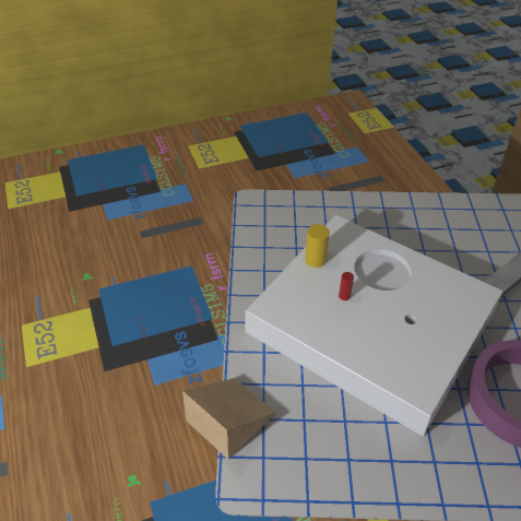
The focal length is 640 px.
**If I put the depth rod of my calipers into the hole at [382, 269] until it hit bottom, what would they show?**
0.7 centimetres

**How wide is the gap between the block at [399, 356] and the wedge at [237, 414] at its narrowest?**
4.7 centimetres

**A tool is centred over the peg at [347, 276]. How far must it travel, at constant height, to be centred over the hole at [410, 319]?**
6.3 centimetres

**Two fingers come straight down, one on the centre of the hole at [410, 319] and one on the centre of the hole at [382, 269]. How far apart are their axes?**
6.4 centimetres

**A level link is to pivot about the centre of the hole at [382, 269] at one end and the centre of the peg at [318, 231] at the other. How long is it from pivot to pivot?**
6.6 centimetres

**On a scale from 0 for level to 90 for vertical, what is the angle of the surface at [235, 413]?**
38°

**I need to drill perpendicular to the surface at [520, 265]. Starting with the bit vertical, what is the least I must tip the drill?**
1°

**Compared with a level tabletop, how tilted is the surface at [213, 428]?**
90°

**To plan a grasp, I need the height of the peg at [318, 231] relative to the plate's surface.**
3.9 centimetres

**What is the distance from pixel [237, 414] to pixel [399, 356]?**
14.8 centimetres

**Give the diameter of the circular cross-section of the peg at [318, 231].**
2.1 centimetres

